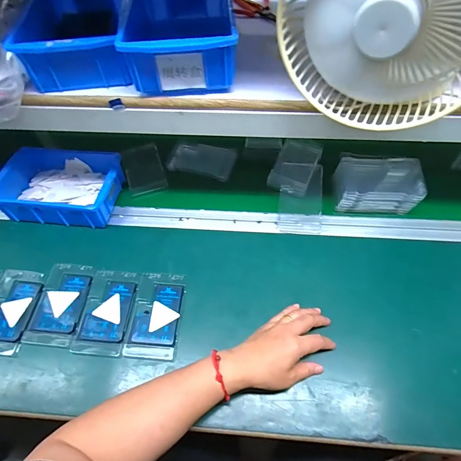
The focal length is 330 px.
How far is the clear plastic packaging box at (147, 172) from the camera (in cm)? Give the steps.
Opposite edges: (137, 146), (150, 193)
Real size ≈ 9.5 cm
Size in the image = √((150 − 137)² + (193 − 146)²) = 49 px
Depth = focal length × real size ÷ size in the image = 330 × 9.5 ÷ 49 = 64.0 cm
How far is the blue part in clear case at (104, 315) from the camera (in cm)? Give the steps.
Opposite edges: (115, 271), (94, 355)
Real size ≈ 13.1 cm
Size in the image = √((115 − 94)² + (355 − 271)²) = 87 px
Depth = focal length × real size ÷ size in the image = 330 × 13.1 ÷ 87 = 49.7 cm
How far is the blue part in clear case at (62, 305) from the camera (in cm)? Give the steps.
Opposite edges: (74, 264), (45, 345)
Real size ≈ 13.5 cm
Size in the image = √((74 − 45)² + (345 − 264)²) = 86 px
Depth = focal length × real size ÷ size in the image = 330 × 13.5 ÷ 86 = 51.8 cm
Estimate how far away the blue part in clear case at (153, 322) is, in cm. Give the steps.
Opposite edges: (160, 273), (147, 359)
Real size ≈ 13.0 cm
Size in the image = √((160 − 147)² + (359 − 273)²) = 87 px
Depth = focal length × real size ÷ size in the image = 330 × 13.0 ÷ 87 = 49.3 cm
